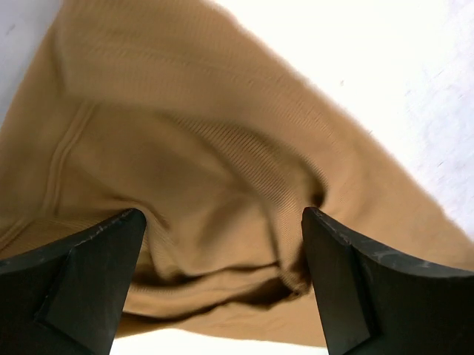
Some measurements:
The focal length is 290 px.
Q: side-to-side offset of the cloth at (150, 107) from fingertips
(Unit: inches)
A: left by 1.1
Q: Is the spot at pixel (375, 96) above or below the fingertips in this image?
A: above
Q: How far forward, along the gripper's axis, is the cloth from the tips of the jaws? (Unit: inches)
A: 0.5
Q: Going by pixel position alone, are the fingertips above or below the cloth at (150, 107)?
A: below
